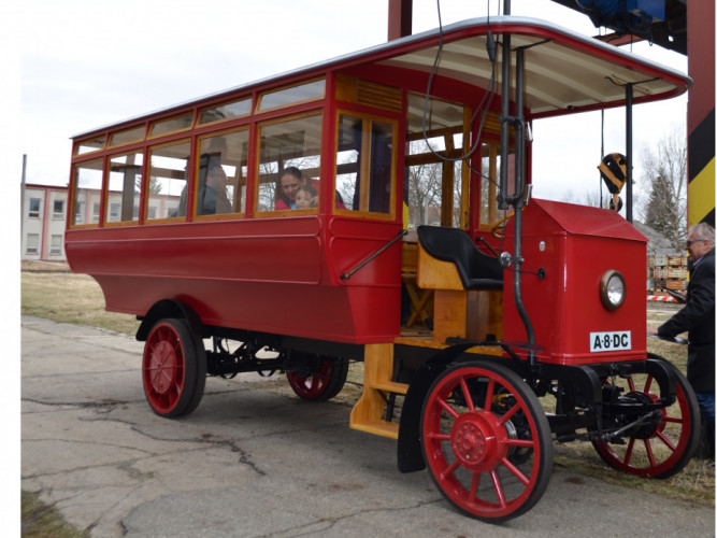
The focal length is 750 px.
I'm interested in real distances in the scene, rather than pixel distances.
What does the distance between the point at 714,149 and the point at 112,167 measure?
541cm

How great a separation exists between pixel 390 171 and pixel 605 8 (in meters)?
3.89

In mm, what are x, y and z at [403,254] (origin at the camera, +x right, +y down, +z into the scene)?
(335, -108, 5516)

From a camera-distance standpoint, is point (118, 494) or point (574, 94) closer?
point (118, 494)

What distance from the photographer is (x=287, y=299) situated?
5499 millimetres

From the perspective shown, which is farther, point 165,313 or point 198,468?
point 165,313

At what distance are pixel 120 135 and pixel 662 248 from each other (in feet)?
92.9

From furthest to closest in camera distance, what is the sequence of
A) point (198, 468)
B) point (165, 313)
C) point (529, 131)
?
point (165, 313), point (198, 468), point (529, 131)

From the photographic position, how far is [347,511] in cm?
413

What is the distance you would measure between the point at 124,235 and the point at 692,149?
495 cm

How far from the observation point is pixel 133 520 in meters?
3.97

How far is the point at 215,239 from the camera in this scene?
19.4ft

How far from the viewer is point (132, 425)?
20.6 feet

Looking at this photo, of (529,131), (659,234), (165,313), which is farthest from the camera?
(659,234)

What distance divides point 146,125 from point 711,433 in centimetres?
535

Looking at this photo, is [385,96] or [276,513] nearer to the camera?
[276,513]

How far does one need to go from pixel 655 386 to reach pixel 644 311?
3.52 meters

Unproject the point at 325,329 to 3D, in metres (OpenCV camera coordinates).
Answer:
(-0.23, 0.43, 5.23)

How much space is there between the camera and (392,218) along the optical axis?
17.2ft

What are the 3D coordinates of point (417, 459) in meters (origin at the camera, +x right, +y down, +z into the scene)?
(0.35, 1.14, 4.46)

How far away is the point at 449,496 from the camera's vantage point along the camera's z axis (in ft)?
13.6

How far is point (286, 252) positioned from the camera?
5221 mm

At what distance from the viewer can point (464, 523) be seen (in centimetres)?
397
